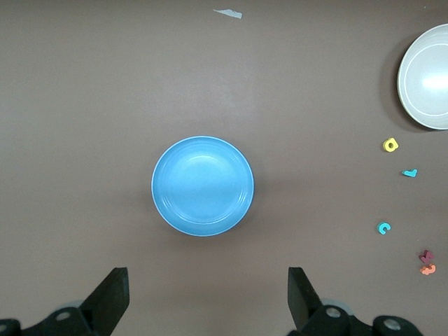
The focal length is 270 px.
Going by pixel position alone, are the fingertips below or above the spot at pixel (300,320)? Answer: above
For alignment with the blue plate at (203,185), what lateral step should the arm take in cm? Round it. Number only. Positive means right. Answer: -4
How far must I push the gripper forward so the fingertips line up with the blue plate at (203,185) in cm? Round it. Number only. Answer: 38
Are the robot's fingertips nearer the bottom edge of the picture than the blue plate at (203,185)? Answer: yes
